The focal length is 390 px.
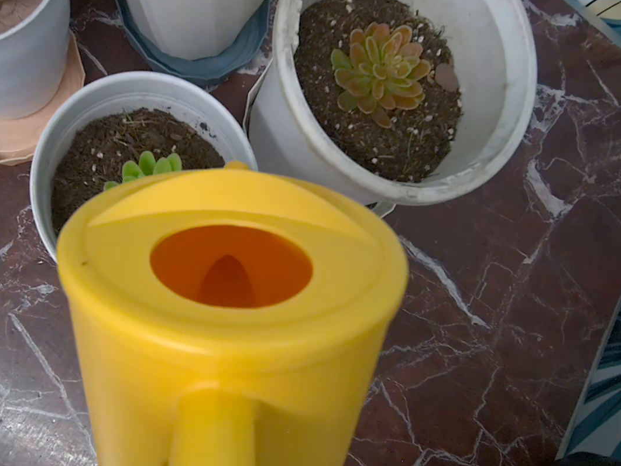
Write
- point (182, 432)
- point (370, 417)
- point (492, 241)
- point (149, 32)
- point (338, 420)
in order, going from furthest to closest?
point (492, 241), point (370, 417), point (149, 32), point (338, 420), point (182, 432)

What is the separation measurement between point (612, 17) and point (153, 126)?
575mm

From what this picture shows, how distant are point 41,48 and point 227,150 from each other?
130mm

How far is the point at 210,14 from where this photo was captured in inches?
11.10

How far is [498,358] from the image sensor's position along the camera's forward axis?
447 millimetres

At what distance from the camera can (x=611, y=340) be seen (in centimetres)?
57.3

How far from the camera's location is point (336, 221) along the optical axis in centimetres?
12.0

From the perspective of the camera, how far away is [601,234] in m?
0.522

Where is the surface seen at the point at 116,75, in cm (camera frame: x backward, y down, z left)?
(-21.3, -8.5, 11.0)

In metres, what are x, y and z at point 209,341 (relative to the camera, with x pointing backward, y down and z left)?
(-0.070, 0.019, 0.019)

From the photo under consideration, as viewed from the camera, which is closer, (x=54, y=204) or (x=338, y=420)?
(x=338, y=420)

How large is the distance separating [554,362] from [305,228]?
44.9cm

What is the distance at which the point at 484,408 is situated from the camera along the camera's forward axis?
17.04 inches

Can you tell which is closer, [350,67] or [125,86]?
[125,86]

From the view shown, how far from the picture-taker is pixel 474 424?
426 millimetres

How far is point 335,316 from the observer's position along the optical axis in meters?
0.085

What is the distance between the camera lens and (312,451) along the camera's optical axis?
94mm

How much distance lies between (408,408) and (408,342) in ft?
0.192

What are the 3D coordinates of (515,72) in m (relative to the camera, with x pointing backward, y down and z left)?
(-0.303, -0.092, -0.122)

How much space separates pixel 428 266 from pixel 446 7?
8.13 inches

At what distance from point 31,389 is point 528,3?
0.617 meters

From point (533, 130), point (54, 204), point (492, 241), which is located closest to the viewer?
point (54, 204)

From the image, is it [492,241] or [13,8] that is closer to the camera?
[13,8]
